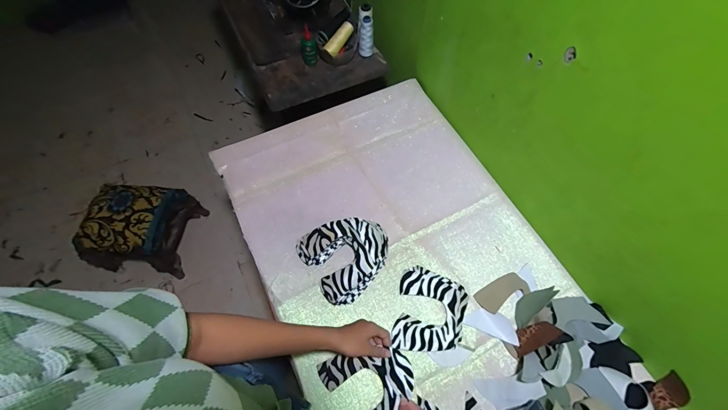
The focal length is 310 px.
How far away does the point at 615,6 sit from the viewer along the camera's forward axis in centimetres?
41.8

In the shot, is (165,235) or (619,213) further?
(165,235)

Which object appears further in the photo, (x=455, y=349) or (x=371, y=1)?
(x=371, y=1)

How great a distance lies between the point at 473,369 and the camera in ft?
1.931

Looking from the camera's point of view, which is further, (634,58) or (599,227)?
(599,227)

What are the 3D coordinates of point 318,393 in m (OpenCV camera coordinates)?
(-0.083, 0.348, 0.565)

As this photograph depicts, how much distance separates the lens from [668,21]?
379mm

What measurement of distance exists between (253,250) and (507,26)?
2.243 ft

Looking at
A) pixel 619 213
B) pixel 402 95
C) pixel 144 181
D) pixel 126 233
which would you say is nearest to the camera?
pixel 619 213

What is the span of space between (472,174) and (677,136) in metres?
0.398

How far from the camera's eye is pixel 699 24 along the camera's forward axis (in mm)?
357

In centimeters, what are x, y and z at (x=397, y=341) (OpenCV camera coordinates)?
(6.5, 26.8, 60.0)

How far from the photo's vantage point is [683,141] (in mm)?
407

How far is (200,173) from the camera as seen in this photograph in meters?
1.666

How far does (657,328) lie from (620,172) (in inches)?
11.62

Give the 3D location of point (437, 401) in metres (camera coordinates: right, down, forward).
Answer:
(0.136, 0.362, 0.564)

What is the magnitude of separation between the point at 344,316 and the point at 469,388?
0.887ft

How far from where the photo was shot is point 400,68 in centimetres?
95.2

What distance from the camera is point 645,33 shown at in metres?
0.402

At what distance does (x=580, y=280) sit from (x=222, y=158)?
2.878 ft

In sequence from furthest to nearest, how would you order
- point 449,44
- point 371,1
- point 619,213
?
point 371,1, point 449,44, point 619,213

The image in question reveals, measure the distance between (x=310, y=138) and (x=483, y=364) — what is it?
2.160ft

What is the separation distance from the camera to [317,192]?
2.479 ft
